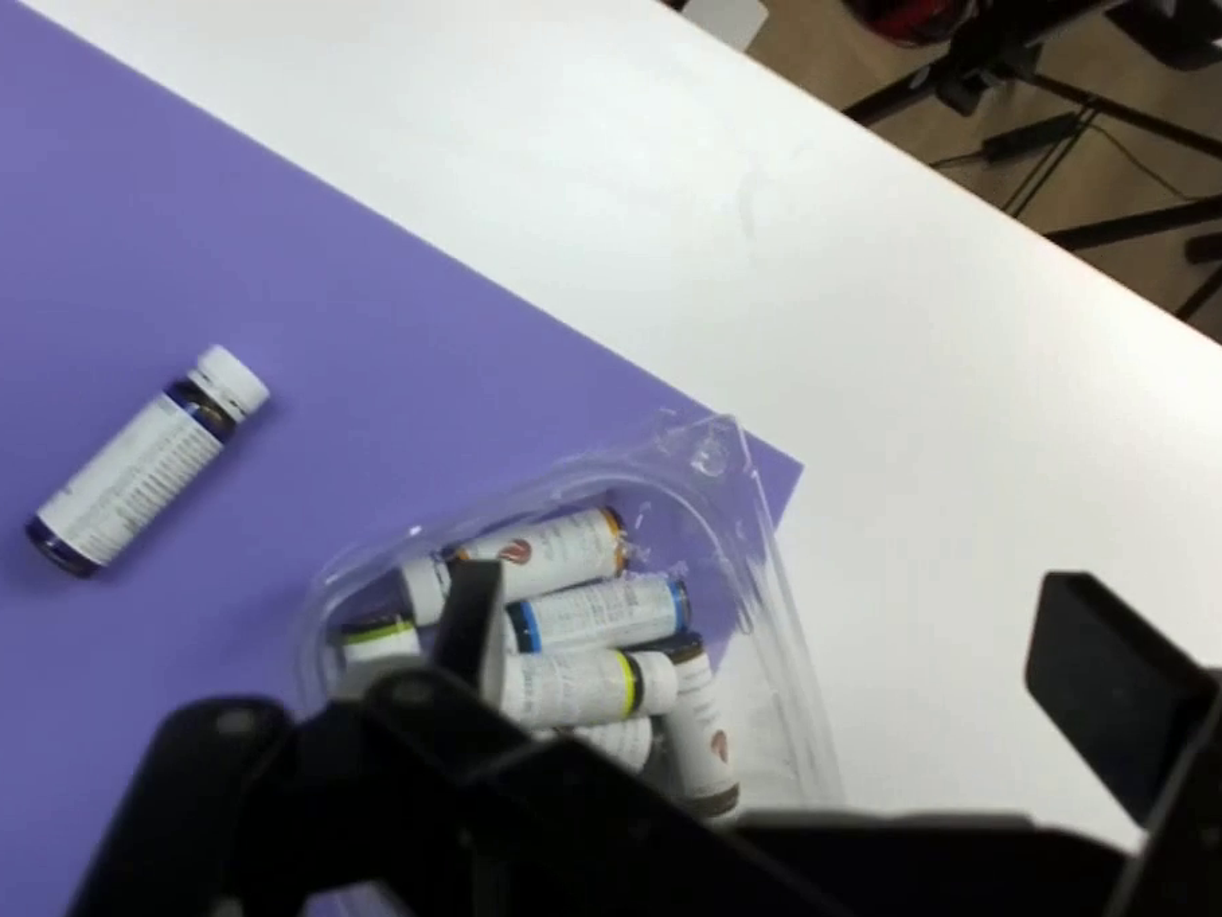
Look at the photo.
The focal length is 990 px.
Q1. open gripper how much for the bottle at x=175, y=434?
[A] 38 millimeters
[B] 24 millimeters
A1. [B] 24 millimeters

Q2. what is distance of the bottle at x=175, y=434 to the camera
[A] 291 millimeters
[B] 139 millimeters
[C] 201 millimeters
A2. [A] 291 millimeters

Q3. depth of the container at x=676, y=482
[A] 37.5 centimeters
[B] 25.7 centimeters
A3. [A] 37.5 centimeters

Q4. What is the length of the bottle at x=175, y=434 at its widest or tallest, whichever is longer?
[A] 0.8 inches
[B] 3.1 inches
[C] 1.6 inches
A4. [B] 3.1 inches

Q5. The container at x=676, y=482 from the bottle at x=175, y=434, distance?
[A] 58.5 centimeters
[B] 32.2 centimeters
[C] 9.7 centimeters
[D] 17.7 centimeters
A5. [D] 17.7 centimeters

